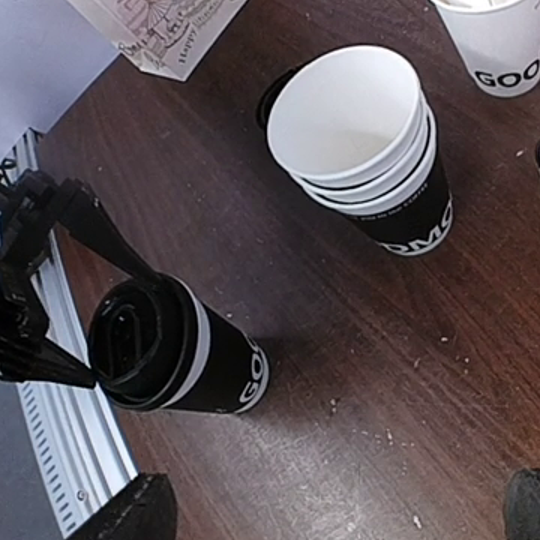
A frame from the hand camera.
Is the gap between the fingertips and the cup at 165,353 smaller than 0.5 m? Format: JSON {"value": true}
